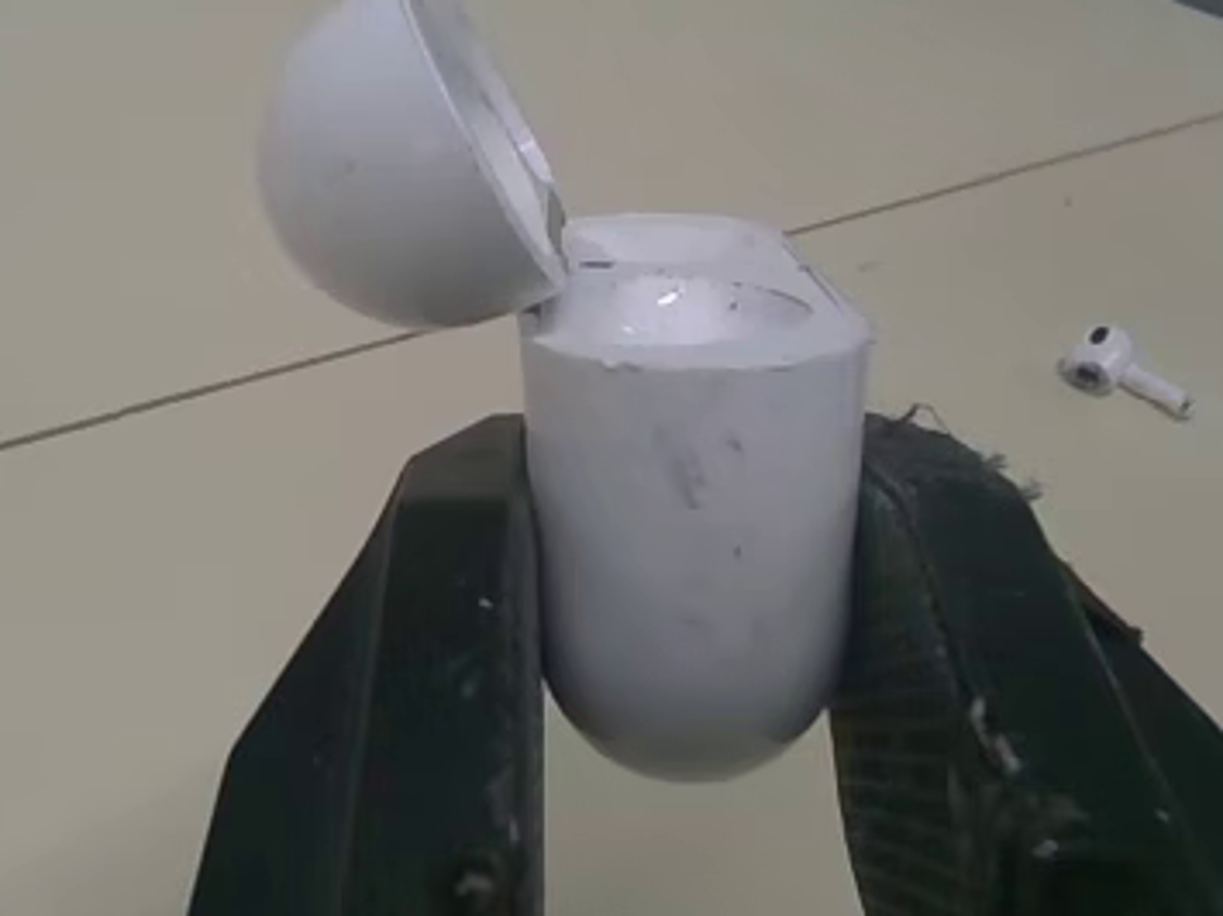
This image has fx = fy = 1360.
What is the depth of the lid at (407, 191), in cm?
7.6
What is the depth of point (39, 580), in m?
0.22
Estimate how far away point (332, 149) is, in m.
0.07
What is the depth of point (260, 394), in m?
0.28
